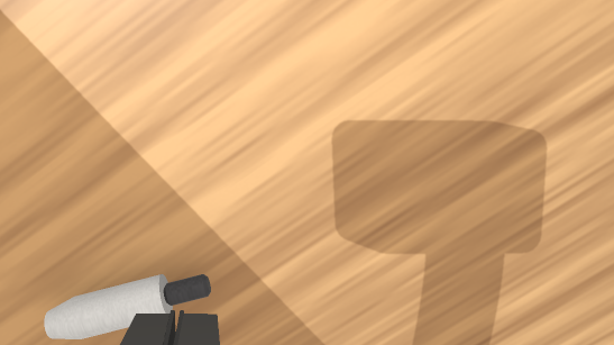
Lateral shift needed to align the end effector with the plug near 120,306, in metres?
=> 0.016 metres left
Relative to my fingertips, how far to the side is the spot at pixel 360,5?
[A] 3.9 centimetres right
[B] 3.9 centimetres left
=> A
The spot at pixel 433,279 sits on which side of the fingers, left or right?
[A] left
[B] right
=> B
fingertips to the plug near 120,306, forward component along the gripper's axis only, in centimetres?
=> 1.8 centimetres
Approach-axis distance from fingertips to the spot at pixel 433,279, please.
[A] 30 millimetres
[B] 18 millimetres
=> A
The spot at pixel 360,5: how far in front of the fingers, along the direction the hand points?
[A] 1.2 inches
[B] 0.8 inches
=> A
